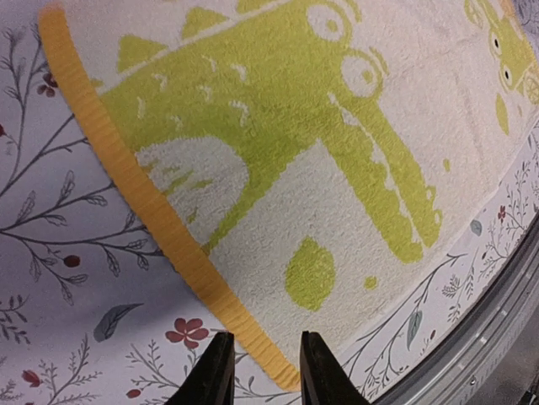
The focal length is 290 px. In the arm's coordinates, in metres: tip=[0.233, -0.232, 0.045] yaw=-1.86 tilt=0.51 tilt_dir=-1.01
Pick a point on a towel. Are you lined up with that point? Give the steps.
Towel: at (306, 149)
Spot straight below the gripper: (238, 300)
Error right in the image ~ 0.035 m
Error up in the image ~ 0.073 m
Image right, in the arm's axes = (cos(yaw), sin(yaw)) = (cos(-1.86), sin(-1.86)) = (-0.285, -0.958)
Image up, in the arm's axes = (-sin(yaw), cos(yaw)) = (0.958, -0.285)
Move = error right * image right + error up * image up = 0.035 * (-0.285, -0.958) + 0.073 * (0.958, -0.285) = (0.060, -0.054) m
New position = tip + move = (0.233, -0.232) + (0.060, -0.054) = (0.293, -0.286) m
Length of the move = sqrt(0.060**2 + (-0.054)**2) = 0.081 m
Lined up (within 0.02 m)? 0.081 >= 0.02, so no
